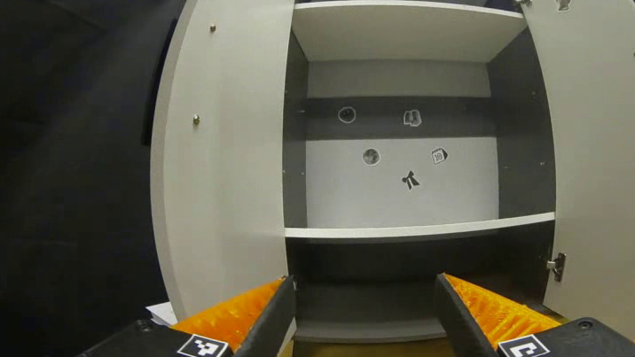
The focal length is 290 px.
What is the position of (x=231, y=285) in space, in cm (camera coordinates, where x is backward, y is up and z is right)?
(-29.5, -13.9, -10.4)

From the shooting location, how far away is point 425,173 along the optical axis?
2.371ft

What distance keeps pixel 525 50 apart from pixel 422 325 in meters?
0.711

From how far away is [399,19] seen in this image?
1.762 ft

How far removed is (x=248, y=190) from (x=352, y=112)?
476mm

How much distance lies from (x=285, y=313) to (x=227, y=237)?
181 millimetres

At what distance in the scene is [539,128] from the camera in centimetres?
44.9

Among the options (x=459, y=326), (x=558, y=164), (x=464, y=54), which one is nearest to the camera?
(x=459, y=326)

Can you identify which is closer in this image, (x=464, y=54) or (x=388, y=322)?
(x=388, y=322)

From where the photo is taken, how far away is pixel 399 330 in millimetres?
422

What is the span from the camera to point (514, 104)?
0.548 m

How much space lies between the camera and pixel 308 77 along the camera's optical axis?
77.8 cm

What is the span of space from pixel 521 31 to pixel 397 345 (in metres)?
0.918

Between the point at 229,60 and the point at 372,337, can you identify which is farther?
the point at 372,337

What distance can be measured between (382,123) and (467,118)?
0.814 feet

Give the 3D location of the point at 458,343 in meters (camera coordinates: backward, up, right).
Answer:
(-0.096, -0.087, 0.058)

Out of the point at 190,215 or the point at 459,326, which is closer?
the point at 459,326

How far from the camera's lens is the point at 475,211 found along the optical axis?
0.701m

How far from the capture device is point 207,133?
0.274 metres

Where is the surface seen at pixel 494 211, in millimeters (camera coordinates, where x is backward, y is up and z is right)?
(-690, -118, 497)

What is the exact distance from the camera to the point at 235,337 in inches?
3.86

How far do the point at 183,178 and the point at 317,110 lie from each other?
0.585 m

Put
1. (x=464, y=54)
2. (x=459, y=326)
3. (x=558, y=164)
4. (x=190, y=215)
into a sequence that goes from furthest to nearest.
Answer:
(x=464, y=54) → (x=558, y=164) → (x=190, y=215) → (x=459, y=326)
